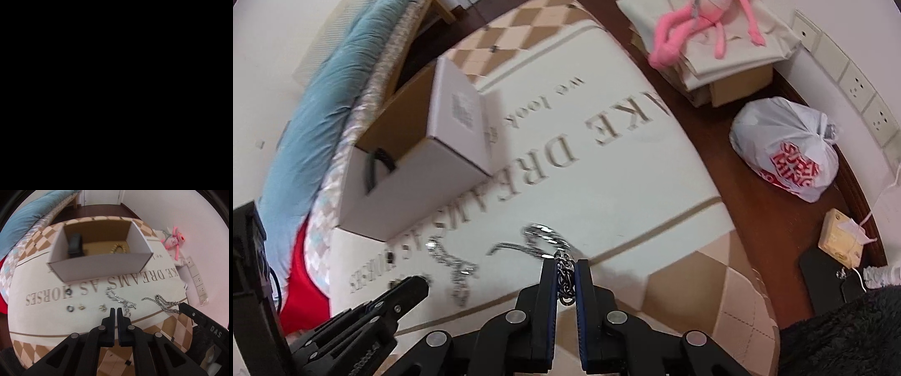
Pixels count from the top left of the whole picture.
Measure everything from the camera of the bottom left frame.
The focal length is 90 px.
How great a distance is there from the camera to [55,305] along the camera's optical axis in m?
0.148

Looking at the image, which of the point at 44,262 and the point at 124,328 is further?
the point at 44,262

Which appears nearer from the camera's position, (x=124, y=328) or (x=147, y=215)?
(x=124, y=328)

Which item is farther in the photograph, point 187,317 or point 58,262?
point 187,317

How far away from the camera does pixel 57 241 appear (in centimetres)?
12.7

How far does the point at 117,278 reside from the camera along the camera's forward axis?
0.189 meters

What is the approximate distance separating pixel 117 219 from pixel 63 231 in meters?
0.134

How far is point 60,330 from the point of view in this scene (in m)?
0.132

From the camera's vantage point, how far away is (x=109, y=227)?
185mm

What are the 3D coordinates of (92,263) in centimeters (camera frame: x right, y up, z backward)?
(-3.6, 3.8, -13.3)

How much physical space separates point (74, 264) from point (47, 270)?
118 millimetres

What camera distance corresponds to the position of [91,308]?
15.8 centimetres

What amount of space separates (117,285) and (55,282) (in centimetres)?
13.9

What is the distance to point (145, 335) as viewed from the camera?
0.065 m

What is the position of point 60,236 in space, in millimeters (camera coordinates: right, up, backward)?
(-118, 109, -141)

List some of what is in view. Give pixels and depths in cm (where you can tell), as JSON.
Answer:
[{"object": "earrings", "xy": [103, 308], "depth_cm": 16.2}, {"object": "open box", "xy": [100, 267], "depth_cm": 14.9}, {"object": "rings", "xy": [70, 308]}, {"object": "thin chain", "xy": [122, 301]}, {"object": "mat", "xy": [43, 318], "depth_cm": 13.1}]

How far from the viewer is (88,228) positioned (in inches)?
6.81

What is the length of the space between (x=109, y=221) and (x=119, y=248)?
0.257 ft
